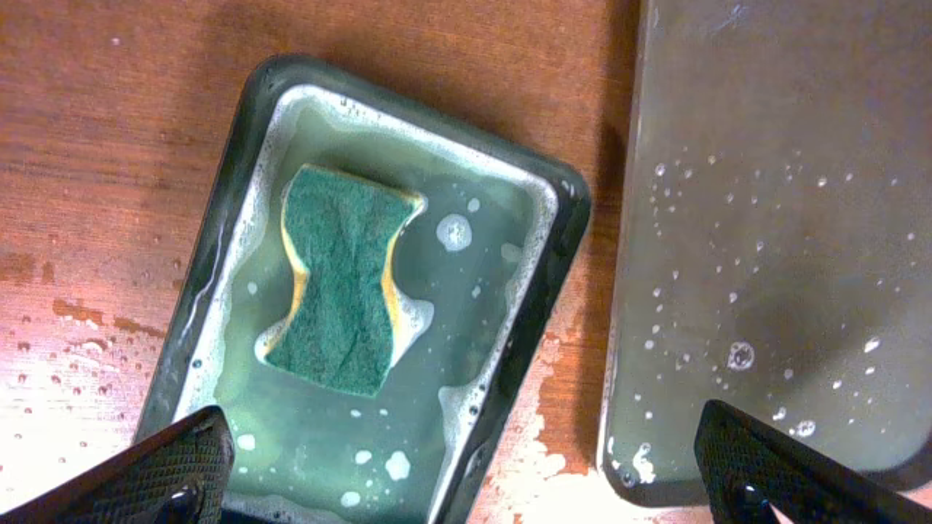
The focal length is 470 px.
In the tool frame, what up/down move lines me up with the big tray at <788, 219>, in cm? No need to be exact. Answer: down by 4 centimeters
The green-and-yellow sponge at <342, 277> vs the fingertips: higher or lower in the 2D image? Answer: higher
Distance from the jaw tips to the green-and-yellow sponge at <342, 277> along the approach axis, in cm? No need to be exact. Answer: approximately 15 centimeters
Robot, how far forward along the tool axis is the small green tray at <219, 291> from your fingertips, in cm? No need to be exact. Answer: approximately 16 centimeters
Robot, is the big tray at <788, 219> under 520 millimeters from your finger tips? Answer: yep
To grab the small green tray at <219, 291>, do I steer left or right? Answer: left
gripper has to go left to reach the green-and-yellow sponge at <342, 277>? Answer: yep
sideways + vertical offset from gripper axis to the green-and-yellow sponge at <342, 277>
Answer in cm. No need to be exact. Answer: left by 7 centimeters, then down by 5 centimeters
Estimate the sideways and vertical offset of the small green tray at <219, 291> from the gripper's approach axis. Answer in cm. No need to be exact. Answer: left by 14 centimeters, then down by 6 centimeters
